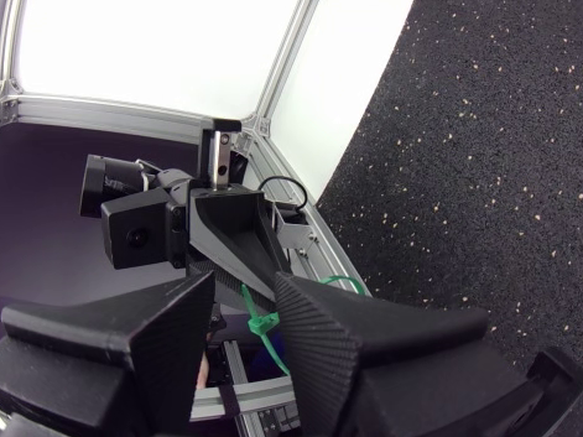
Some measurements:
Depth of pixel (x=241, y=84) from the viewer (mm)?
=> Looks like 702 mm.
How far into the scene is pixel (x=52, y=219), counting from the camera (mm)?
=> Around 1317 mm.
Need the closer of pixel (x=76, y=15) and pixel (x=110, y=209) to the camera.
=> Pixel (x=110, y=209) sits closer.
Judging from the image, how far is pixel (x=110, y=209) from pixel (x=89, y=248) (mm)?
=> It's about 1612 mm.
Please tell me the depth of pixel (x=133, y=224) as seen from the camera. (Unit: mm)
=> Looks like 164 mm.
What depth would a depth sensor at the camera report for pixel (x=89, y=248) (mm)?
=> Close to 1350 mm.
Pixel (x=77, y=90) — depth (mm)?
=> I'd estimate 514 mm.
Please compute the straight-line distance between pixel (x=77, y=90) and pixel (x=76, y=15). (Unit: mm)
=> ~210 mm
